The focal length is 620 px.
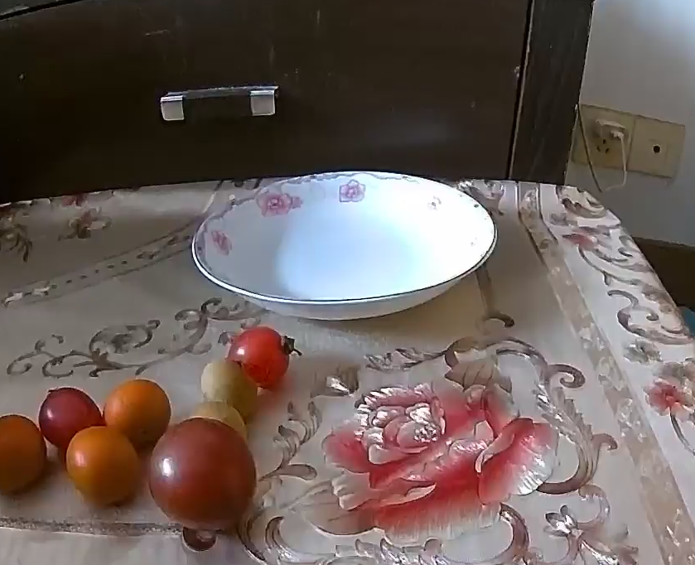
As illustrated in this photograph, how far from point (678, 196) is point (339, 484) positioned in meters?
0.856

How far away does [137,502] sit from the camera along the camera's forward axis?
9.33 inches

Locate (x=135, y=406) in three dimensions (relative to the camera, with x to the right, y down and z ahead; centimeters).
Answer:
(-9.5, 5.1, 25.8)

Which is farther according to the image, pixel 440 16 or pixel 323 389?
pixel 440 16

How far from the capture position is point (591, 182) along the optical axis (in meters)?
0.877

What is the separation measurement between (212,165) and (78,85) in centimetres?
14.1

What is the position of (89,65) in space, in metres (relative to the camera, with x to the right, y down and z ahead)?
(-0.214, -0.191, 0.461)

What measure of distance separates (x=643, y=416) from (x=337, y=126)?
32.0 centimetres

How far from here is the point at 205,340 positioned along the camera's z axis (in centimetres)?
34.0

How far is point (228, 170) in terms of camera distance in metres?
0.498

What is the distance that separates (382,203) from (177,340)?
7.19 inches

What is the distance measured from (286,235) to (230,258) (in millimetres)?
52

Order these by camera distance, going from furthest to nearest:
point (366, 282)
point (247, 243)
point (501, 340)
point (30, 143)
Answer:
point (30, 143) > point (247, 243) > point (366, 282) > point (501, 340)

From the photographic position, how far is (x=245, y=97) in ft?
1.496

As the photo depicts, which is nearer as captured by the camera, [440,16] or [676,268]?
[440,16]

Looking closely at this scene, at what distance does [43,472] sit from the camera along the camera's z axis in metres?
0.251

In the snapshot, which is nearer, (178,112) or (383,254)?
(383,254)

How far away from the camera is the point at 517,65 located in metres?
0.445

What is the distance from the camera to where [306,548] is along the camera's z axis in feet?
0.702

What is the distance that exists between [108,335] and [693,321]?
885mm

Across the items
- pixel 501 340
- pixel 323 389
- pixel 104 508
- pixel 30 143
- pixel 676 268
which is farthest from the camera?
pixel 676 268

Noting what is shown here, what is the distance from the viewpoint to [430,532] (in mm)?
217

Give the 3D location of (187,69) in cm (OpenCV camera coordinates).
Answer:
(-12.8, -17.5, 46.2)
